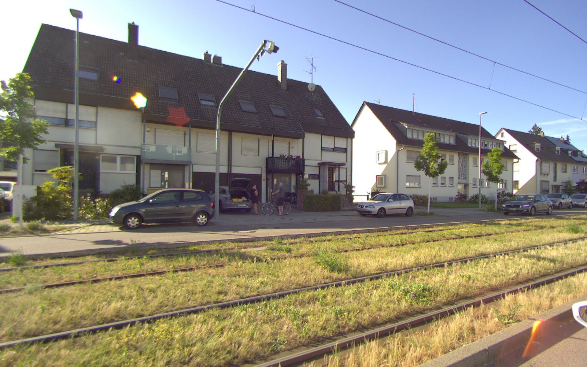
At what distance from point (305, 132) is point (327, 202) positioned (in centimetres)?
836

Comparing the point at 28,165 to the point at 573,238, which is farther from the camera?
the point at 28,165

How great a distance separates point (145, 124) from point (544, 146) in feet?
205

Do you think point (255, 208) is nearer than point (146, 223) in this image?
No

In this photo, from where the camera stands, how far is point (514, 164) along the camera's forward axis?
48871mm

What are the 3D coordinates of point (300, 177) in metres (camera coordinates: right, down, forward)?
(0.36, -0.61, 23.91)

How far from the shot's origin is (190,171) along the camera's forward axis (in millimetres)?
21495

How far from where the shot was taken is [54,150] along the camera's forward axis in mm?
17567

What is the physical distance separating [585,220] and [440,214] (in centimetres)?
649

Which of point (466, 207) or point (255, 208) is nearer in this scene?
point (255, 208)

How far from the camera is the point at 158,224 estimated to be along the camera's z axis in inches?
463

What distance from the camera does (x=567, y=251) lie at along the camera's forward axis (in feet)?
23.0

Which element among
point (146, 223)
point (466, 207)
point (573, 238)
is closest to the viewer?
point (573, 238)

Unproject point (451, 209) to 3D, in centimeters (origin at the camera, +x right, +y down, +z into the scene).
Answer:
(1165, 171, 2248)

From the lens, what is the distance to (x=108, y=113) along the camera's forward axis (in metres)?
18.9

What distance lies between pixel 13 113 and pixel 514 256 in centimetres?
1458

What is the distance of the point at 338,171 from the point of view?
92.3 feet

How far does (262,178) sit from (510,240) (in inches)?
714

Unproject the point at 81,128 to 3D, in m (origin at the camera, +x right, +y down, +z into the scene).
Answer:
(-12.98, -3.31, 18.22)

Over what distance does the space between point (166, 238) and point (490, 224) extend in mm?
12211

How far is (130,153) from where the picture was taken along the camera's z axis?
19590 millimetres

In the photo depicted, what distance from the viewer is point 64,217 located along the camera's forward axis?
1277 centimetres

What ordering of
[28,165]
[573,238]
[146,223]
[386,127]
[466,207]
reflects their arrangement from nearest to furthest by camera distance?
[573,238] < [146,223] < [28,165] < [466,207] < [386,127]
